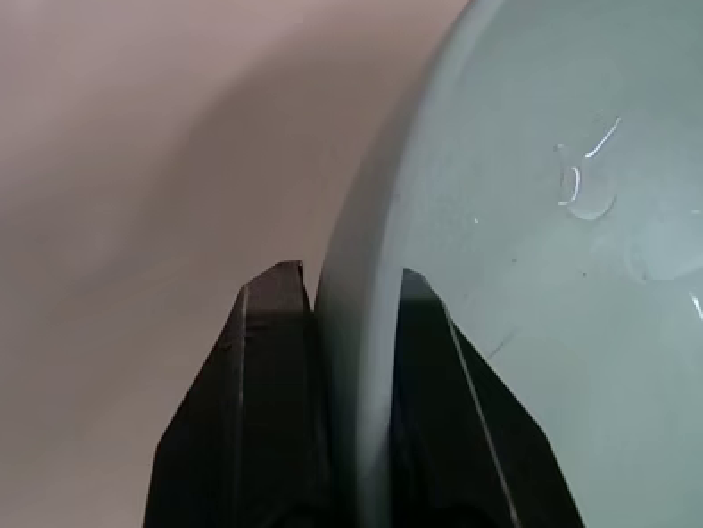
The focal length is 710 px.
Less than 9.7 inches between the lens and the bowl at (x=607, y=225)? yes
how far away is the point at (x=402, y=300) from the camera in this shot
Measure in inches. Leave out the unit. 3.0
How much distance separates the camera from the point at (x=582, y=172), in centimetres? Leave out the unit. 13.6
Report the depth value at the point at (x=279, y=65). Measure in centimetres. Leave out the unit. 16.9
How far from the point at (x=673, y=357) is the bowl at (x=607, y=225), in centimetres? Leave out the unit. 3.2
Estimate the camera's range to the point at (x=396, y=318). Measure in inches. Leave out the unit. 2.7
